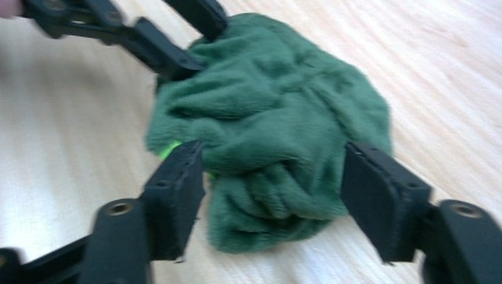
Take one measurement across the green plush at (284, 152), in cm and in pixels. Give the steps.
Physical span ~ 12.6 cm
Edge pixels: (207, 41), (331, 220)
Span in pixels = sqrt((331 - 207)**2 + (220 - 41)**2) = 218 px
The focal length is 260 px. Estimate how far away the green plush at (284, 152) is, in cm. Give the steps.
Depth = focal length * physical span / span in pixels = 260 * 12.6 / 218 = 15.0 cm
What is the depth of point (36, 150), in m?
0.178
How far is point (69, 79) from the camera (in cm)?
21.2
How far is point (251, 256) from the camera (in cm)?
14.9
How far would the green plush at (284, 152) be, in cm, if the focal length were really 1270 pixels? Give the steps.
Depth = focal length * physical span / span in pixels = 1270 * 12.6 / 218 = 73.4 cm
